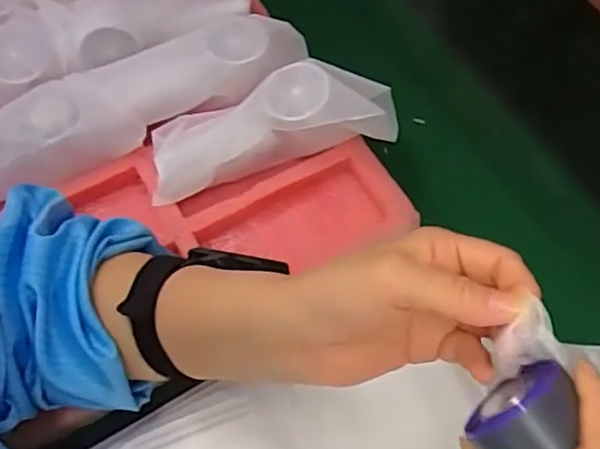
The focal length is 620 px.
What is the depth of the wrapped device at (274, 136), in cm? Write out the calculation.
Endpoints: (152, 156), (391, 90)
True span ≈ 20.0 cm
Span in pixels = √((391 - 152)² + (156 - 90)²) = 248 px
Distance = focal length · true span / span in pixels = 620 · 20.0 / 248 = 50.0 cm
